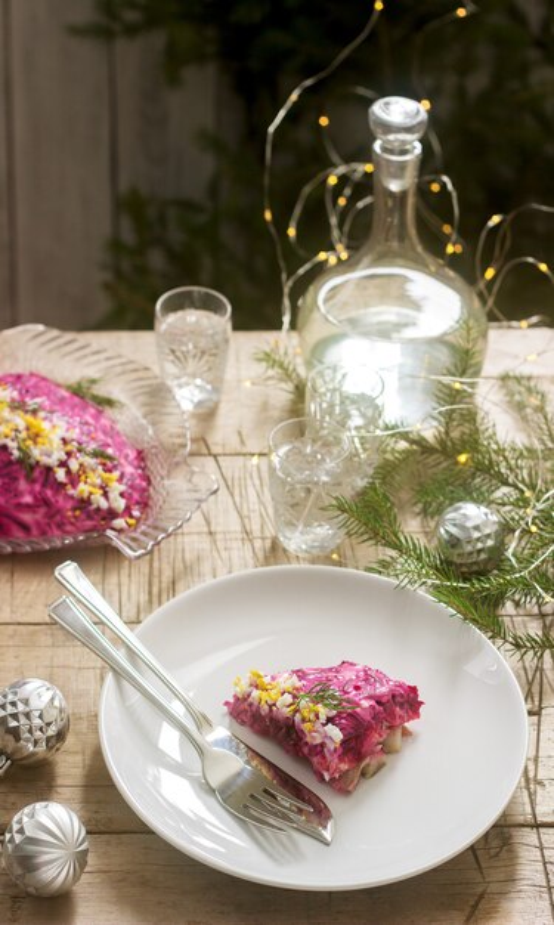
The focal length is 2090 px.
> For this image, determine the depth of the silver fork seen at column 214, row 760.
About 111.4 centimeters.
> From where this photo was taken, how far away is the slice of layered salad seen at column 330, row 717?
About 111.1 centimeters.
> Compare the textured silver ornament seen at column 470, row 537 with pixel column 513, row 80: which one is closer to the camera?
The textured silver ornament seen at column 470, row 537.
